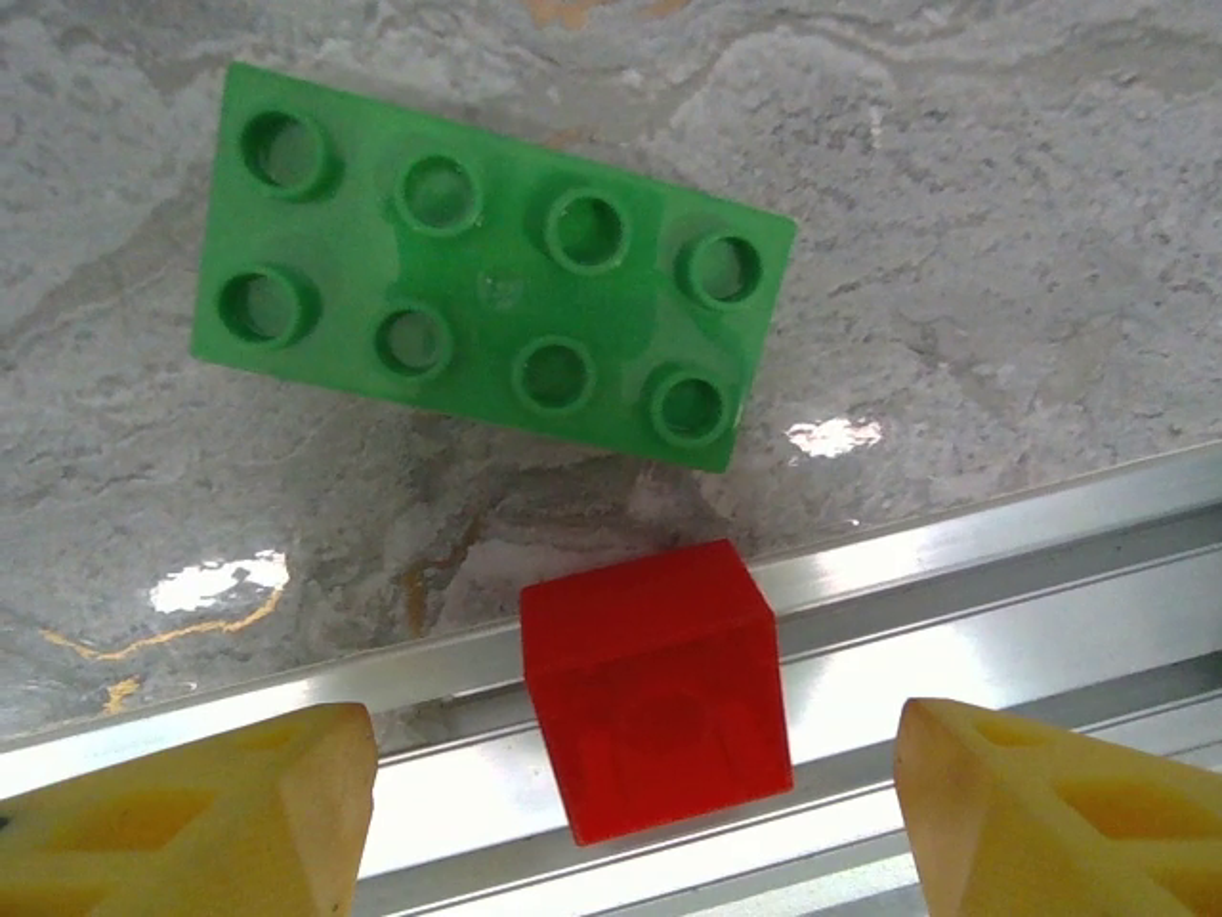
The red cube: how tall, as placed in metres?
0.023 m

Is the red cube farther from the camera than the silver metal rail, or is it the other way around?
the silver metal rail

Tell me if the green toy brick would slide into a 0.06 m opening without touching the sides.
yes

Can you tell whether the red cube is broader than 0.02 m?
yes

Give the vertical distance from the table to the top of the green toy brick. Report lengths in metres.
0.024 m

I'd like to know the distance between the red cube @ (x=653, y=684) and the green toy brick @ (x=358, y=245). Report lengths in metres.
0.063 m

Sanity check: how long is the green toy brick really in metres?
0.063 m

